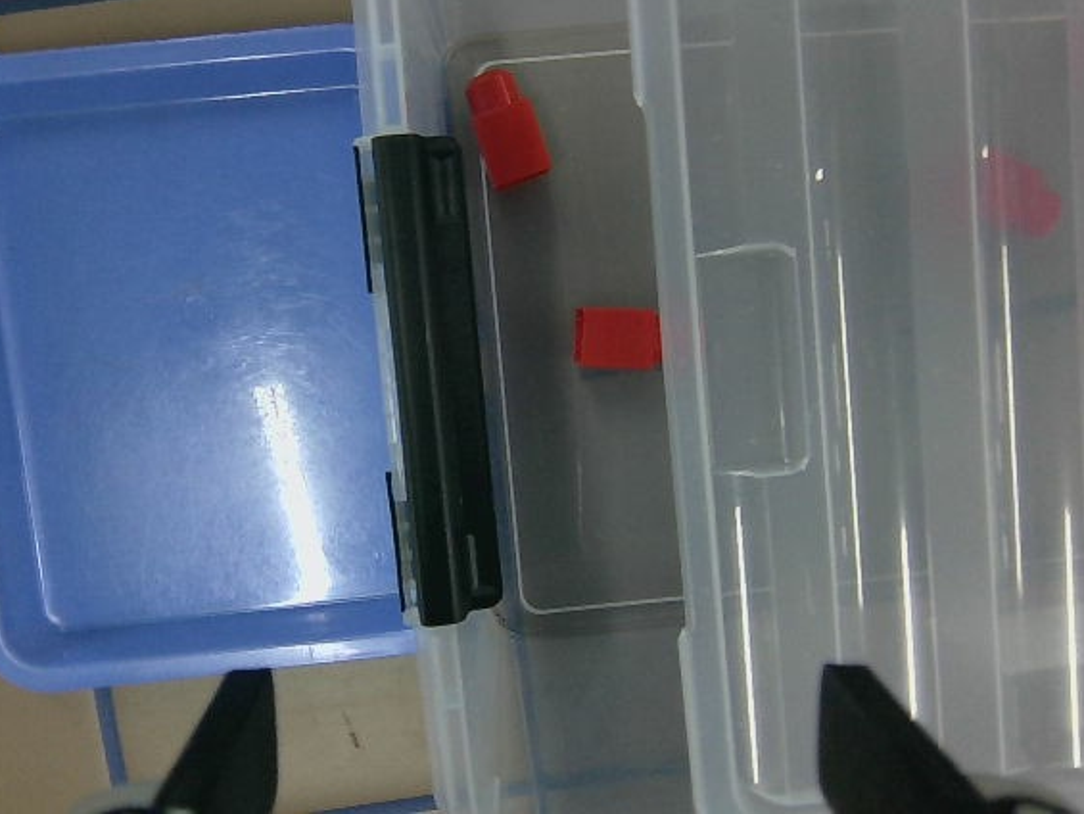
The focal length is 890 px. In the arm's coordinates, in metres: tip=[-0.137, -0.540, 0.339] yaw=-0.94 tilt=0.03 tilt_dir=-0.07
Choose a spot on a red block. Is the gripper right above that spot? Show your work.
Red block: at (616, 338)
Spot straight below the gripper: (494, 412)
Offset right in the picture ≈ 0.062 m
Offset up in the picture ≈ 0.043 m
Picture right, in the arm's axes = (cos(yaw), sin(yaw)) = (cos(-0.94), sin(-0.94)) = (0.590, -0.808)
Picture up, in the arm's axes = (-sin(yaw), cos(yaw)) = (0.808, 0.590)
Move = offset right × picture right + offset up × picture up = 0.062 × (0.590, -0.808) + 0.043 × (0.808, 0.590) = (0.071, -0.025) m
Target = tip + move = (-0.137, -0.540) + (0.071, -0.025) = (-0.066, -0.565) m
Length of the move = √(0.071² + (-0.025)²) = 0.075 m
Lined up (within 0.02 m)? 0.075 ≥ 0.02, so no
